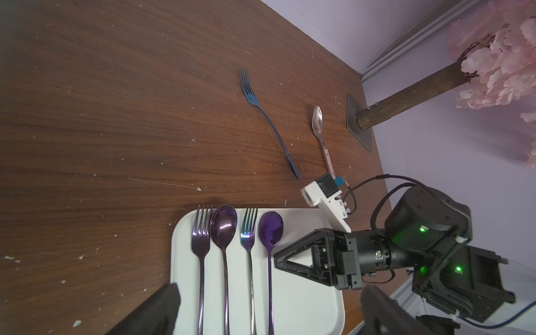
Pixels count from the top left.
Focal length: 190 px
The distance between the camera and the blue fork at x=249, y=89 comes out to 15.5 inches.
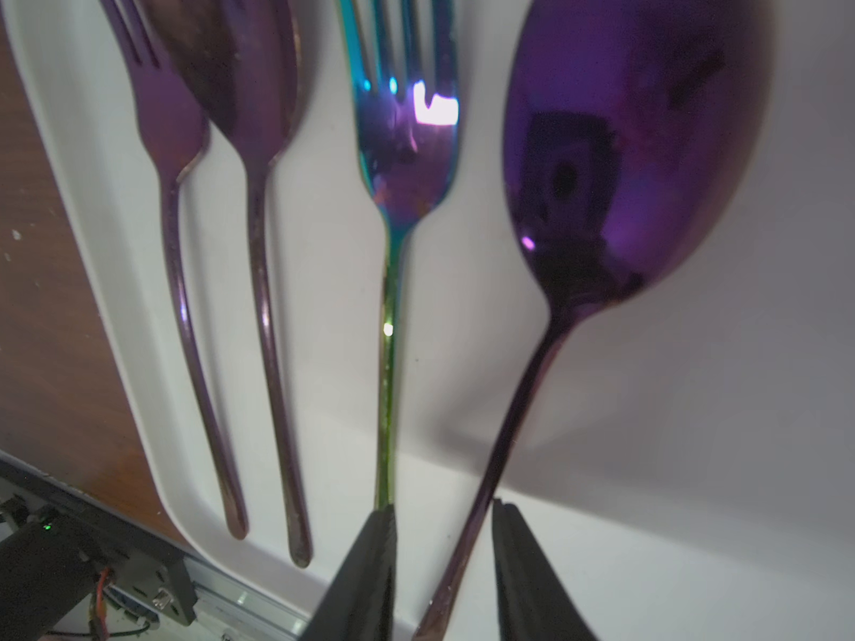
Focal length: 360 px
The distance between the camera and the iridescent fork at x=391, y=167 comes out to 3.0 inches.
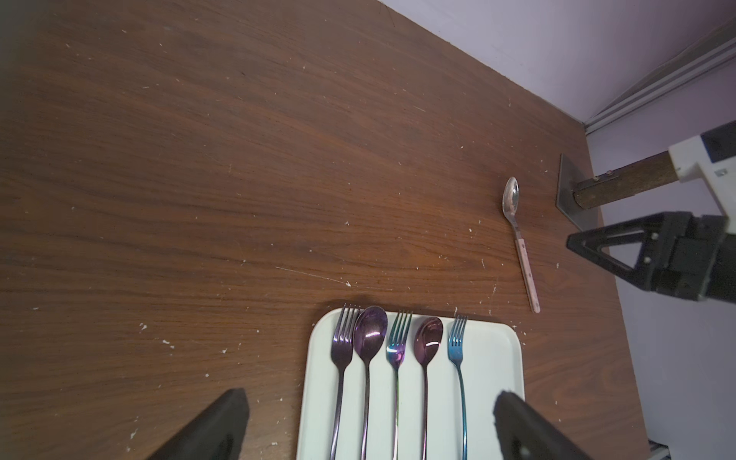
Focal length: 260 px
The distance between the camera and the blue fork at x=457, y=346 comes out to 13.6 inches.
